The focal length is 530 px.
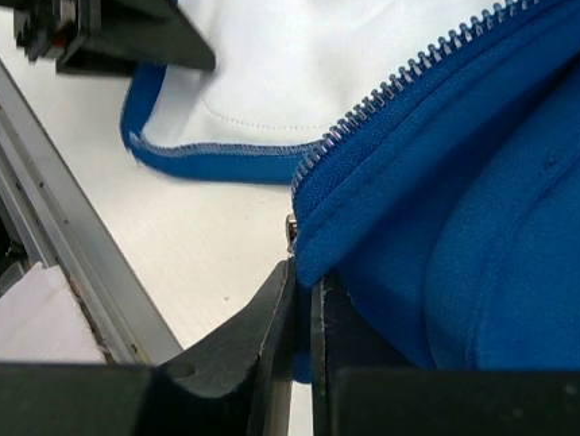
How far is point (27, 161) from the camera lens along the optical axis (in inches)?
18.18

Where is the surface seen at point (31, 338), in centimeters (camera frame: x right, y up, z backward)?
(-16.6, -7.8, -35.2)

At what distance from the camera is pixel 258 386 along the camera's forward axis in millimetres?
87

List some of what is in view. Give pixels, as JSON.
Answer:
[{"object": "zipper", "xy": [478, 20]}]

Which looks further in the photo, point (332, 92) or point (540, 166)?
point (332, 92)

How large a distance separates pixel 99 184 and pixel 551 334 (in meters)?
0.34

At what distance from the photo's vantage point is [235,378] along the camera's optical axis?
0.07 meters

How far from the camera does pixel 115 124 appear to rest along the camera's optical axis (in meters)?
0.42

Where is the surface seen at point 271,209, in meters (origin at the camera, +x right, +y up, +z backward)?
(-0.010, 0.005, -0.310)

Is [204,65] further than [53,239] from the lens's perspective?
No

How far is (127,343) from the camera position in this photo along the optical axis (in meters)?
0.32

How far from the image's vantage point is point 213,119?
1.108 ft

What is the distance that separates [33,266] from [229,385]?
0.36m

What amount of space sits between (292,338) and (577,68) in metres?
0.10

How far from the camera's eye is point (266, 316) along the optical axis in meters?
0.10

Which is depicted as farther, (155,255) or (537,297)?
(155,255)

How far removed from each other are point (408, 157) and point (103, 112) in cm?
37.2

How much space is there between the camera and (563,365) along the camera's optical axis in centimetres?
12.6
